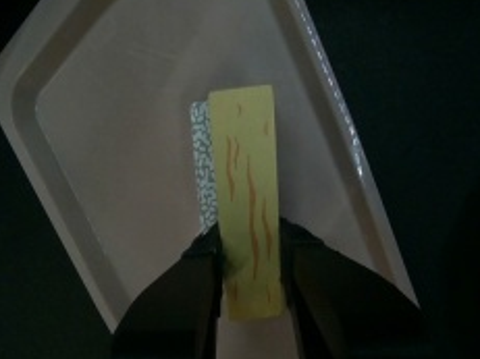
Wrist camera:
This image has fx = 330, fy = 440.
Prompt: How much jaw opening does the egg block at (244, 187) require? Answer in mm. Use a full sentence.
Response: A gripper closing on the egg block at (244, 187) needs an opening of about 22mm.

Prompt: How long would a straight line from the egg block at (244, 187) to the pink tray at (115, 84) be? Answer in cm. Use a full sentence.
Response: The estimated distance from the pink tray at (115, 84) to the egg block at (244, 187) is 8.2cm.

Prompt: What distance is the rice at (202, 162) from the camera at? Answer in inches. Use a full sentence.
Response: The z-distance from the camera to the rice at (202, 162) is 5.6in.

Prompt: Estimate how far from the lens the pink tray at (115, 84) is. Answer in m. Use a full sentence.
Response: The camera is separated from the pink tray at (115, 84) by 0.160m.

